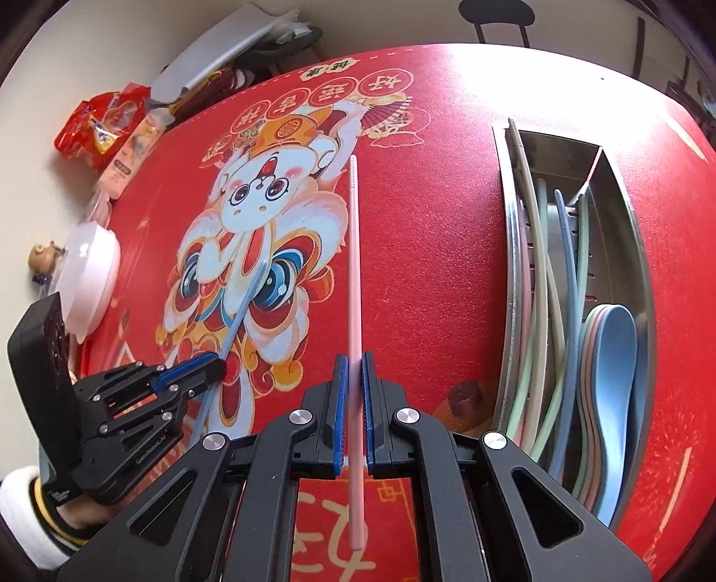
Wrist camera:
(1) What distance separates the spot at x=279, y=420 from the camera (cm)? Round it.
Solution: ~8 cm
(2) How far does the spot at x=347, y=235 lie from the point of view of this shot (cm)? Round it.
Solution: ~20 cm
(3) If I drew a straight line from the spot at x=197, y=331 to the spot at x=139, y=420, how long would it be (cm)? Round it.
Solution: ~11 cm
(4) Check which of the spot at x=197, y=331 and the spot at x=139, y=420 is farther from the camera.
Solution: The spot at x=197, y=331
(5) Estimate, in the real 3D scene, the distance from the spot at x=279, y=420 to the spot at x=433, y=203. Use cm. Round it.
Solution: ~18 cm
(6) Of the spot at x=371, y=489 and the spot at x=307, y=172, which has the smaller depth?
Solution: The spot at x=371, y=489
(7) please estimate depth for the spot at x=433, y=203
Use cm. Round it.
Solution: ~19 cm
